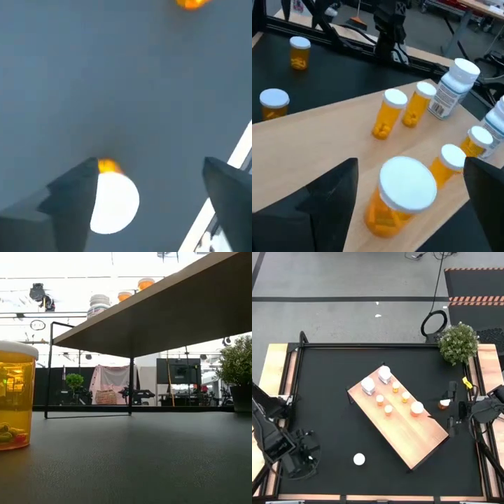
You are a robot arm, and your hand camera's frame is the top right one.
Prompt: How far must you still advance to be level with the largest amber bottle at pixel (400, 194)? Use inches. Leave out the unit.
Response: 1.4

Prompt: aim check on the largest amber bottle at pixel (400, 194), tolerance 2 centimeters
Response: No.

